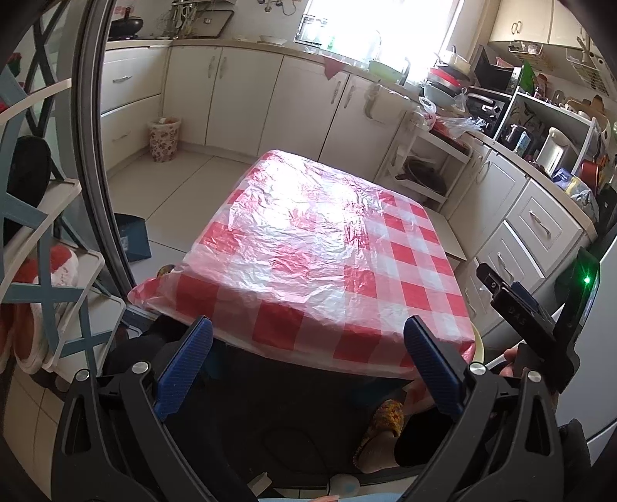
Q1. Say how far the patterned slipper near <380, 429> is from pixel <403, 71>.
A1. approx. 199.1 centimeters

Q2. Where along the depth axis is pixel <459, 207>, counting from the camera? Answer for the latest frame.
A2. approx. 105.2 centimeters

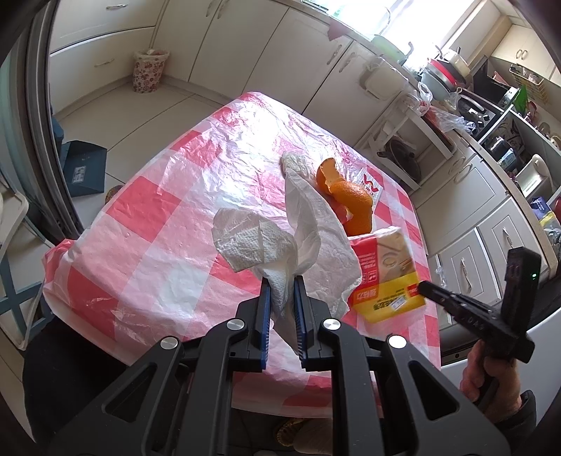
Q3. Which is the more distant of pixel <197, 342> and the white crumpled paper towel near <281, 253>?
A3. the white crumpled paper towel near <281, 253>

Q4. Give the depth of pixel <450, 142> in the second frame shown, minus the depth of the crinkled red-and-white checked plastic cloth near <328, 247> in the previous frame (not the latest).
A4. 38.8 centimeters

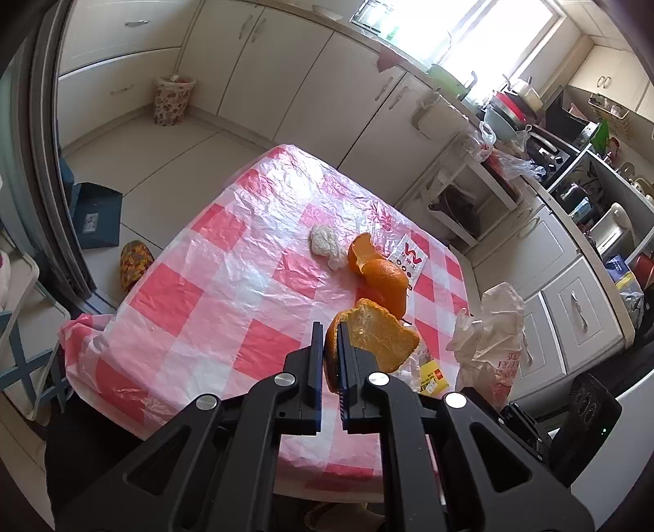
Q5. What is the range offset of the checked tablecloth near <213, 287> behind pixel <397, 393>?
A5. approx. 16.7 centimeters

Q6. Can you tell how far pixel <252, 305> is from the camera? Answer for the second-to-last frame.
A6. approx. 9.2 centimeters

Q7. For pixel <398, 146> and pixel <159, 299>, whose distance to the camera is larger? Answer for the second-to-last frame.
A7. pixel <398, 146>

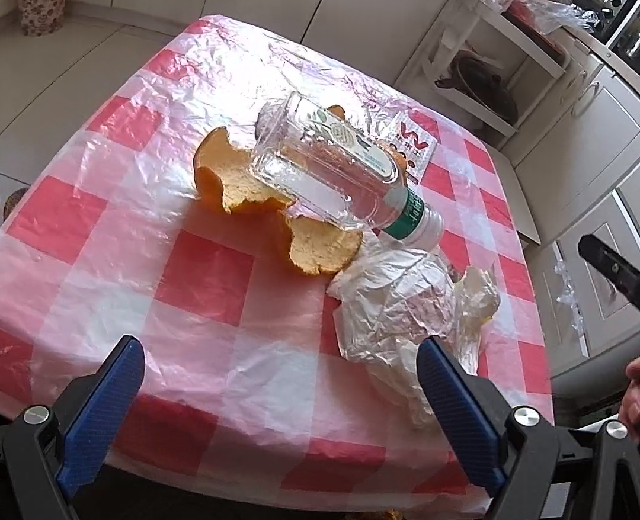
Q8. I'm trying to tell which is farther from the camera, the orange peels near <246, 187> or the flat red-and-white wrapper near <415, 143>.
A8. the flat red-and-white wrapper

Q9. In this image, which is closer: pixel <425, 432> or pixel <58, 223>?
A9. pixel <58, 223>

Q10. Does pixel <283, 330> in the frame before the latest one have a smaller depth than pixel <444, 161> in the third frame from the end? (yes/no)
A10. yes

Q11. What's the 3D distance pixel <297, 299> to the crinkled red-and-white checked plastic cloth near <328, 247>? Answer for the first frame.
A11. approx. 13.2 centimeters

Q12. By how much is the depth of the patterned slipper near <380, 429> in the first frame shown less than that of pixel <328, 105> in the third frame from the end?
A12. 55.2 centimeters

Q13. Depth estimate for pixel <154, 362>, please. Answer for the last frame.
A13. approx. 18.0 centimeters

